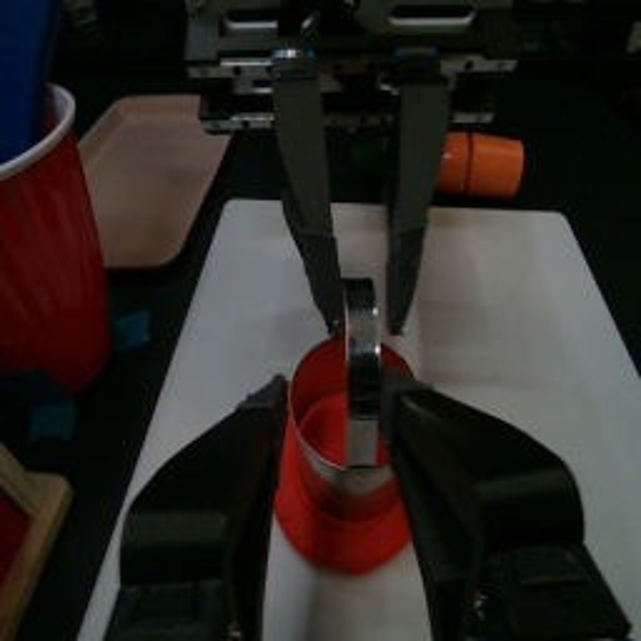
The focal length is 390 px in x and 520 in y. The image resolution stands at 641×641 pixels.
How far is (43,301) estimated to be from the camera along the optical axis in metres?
0.176

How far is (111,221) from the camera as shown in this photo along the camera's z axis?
31.1cm

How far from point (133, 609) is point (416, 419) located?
0.069m

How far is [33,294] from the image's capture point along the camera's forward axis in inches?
6.73

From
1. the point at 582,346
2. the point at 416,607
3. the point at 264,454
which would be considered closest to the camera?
the point at 264,454

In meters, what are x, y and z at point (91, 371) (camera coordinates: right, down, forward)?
(-0.131, 0.019, 0.219)

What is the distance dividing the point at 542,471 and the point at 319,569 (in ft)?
0.398

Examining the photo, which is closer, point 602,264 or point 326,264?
point 326,264

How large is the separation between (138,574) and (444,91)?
0.547ft

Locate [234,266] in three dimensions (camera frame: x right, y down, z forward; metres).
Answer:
(-0.064, -0.032, 0.281)

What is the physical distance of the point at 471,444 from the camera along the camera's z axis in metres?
0.085

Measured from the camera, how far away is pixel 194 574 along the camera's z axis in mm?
69

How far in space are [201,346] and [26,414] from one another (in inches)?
3.83

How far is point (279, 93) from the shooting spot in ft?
0.533

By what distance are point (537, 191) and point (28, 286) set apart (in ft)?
1.174

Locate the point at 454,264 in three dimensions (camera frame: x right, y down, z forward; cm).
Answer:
(9.5, -3.3, 28.2)

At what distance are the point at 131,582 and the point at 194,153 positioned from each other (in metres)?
0.345

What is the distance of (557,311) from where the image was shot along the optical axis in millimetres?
256

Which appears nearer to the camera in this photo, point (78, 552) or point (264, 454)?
point (264, 454)

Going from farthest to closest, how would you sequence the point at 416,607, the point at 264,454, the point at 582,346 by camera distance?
the point at 582,346 → the point at 416,607 → the point at 264,454

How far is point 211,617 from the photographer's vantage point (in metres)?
0.066

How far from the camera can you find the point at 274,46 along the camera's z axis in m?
0.164

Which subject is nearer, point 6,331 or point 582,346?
point 6,331
